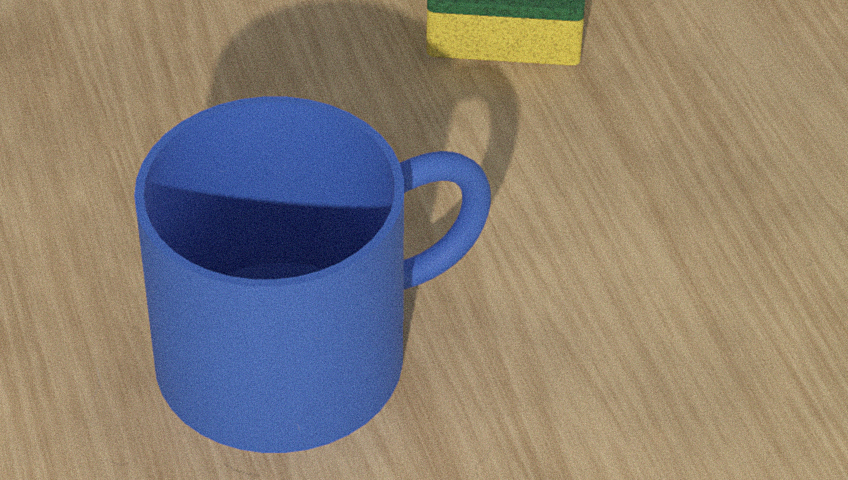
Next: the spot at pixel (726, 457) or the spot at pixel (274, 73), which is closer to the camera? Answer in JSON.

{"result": "spot at pixel (726, 457)"}

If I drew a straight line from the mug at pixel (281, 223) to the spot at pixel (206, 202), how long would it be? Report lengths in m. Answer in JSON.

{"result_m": 0.032}

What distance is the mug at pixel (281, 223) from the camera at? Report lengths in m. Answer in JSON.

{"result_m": 0.775}

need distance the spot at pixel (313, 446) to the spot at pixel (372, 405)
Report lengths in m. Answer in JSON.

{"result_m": 0.024}

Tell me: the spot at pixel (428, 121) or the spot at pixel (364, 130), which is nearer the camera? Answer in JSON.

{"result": "spot at pixel (364, 130)"}

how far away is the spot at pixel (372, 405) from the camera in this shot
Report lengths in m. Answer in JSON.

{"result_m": 0.742}

